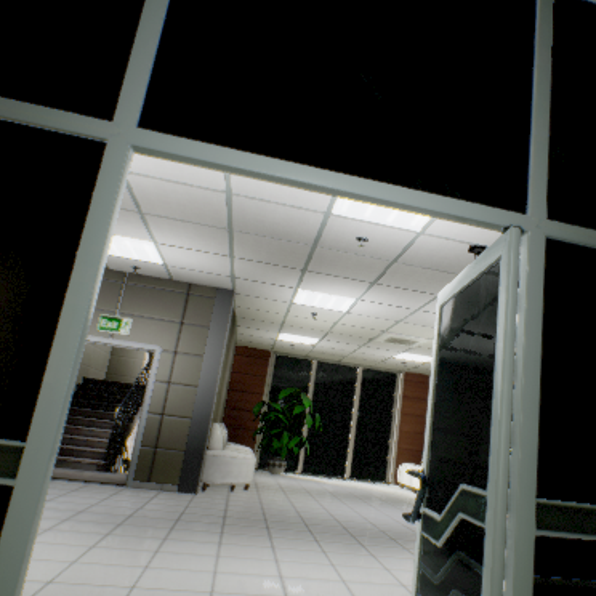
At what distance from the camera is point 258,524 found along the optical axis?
238 inches

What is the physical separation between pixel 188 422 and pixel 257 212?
4183 mm

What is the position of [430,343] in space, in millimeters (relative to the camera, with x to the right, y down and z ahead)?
(2877, 1002, 10753)

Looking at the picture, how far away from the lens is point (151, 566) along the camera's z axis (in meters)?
3.94

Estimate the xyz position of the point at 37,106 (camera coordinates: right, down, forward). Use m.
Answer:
(-0.87, -0.64, 1.88)

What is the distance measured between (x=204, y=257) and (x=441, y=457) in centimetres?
547

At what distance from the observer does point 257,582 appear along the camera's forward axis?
3.77 m

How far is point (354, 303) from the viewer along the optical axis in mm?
8561

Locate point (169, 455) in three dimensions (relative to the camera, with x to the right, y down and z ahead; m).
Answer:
(-1.94, 2.46, 8.16)

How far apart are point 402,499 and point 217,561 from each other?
24.2ft

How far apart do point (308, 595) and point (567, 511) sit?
2.43m

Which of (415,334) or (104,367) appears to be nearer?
(415,334)

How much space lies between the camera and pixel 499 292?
6.44ft

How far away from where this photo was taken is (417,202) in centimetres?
195

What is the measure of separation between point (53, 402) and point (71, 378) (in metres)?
0.08

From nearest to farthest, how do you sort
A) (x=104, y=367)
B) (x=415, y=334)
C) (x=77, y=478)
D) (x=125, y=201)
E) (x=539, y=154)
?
(x=539, y=154) < (x=125, y=201) < (x=77, y=478) < (x=415, y=334) < (x=104, y=367)

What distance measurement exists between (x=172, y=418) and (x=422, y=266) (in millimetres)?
4635

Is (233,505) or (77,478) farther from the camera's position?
(77,478)

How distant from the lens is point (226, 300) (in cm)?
881

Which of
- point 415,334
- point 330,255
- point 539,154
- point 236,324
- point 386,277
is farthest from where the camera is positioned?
point 236,324

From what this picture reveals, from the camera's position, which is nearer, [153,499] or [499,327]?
[499,327]

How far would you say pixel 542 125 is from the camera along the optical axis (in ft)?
6.90

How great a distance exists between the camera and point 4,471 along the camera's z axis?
5.29 feet
